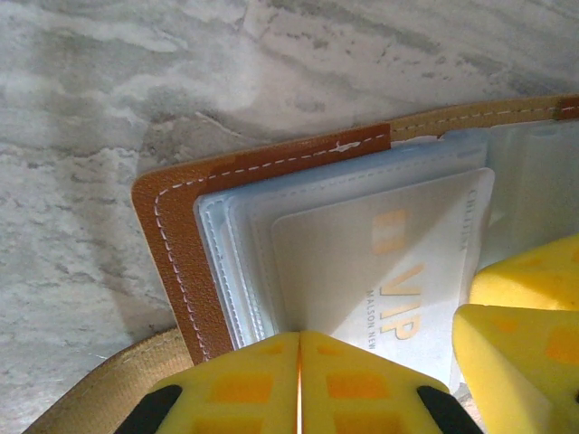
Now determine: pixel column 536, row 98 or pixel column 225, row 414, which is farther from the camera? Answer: pixel column 536, row 98
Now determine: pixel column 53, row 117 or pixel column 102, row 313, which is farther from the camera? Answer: pixel column 102, row 313
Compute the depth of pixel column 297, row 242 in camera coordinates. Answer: 3.1 in
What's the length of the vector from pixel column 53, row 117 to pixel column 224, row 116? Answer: 1.2 in
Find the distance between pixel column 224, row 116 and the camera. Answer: 2.8 in
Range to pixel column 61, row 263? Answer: 2.9 in
